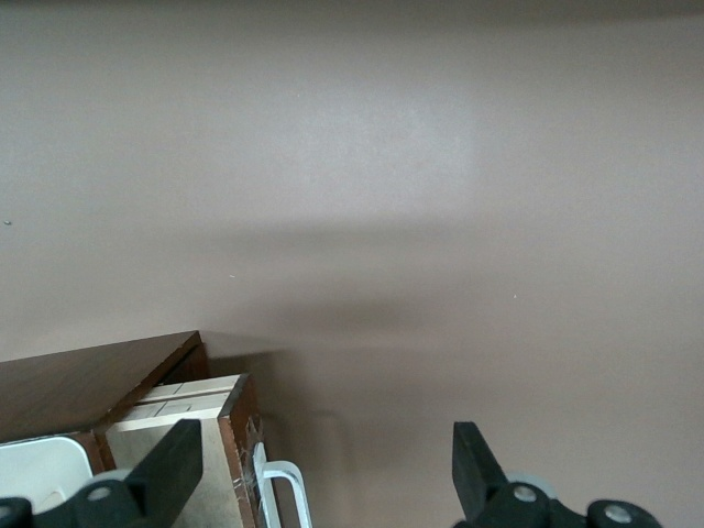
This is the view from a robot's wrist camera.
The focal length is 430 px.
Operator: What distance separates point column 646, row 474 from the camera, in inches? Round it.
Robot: Its depth is about 22 in.
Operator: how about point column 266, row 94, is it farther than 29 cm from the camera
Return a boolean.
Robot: True
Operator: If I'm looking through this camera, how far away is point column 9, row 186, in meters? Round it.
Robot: I'd say 0.48 m.
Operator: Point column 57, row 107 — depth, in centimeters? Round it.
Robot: About 46 cm from the camera.
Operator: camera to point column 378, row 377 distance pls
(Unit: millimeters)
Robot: Roughly 525 mm.
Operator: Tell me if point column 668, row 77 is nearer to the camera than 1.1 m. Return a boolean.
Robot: True
